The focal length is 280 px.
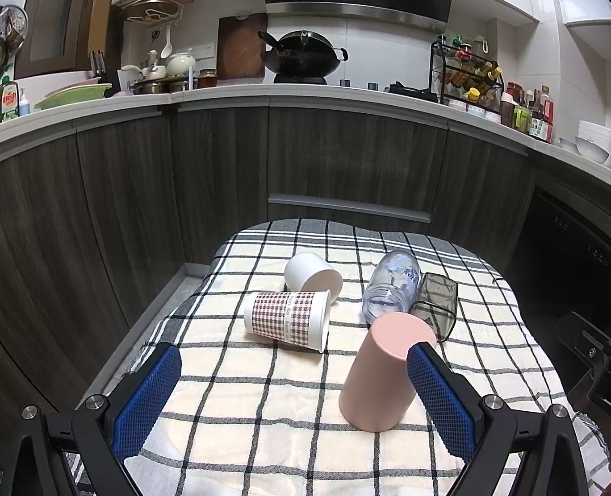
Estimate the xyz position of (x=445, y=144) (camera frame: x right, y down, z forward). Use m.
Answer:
(0.470, -0.354, 0.794)

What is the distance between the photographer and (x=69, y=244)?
0.50 meters

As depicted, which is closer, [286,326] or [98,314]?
[286,326]

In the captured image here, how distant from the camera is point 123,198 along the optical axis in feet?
2.28

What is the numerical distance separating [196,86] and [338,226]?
1130 millimetres

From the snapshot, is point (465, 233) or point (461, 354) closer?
point (461, 354)

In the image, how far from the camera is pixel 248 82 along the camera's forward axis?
1.24 meters

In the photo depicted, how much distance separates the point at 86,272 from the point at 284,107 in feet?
2.55

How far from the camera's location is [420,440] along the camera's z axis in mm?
207

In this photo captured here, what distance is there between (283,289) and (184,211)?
31.57 inches

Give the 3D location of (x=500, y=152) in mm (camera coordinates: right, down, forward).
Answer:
(696, -353, 759)

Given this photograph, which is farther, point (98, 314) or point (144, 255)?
point (144, 255)

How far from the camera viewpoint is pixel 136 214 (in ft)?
2.54

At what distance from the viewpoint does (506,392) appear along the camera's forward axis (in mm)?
247

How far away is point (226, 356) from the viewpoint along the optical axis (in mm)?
294

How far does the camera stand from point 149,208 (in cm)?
84.6

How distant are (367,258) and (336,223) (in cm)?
16.3

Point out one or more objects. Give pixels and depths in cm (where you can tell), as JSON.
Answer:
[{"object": "clear jar", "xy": [391, 292]}, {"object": "checked paper cup", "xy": [287, 321], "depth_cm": 29.1}, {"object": "white cup", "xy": [313, 272], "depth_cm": 35.1}, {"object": "smoky square glass", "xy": [436, 303]}, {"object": "pink cup", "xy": [380, 372], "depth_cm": 19.2}, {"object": "checked cloth", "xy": [253, 410], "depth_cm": 23.5}]
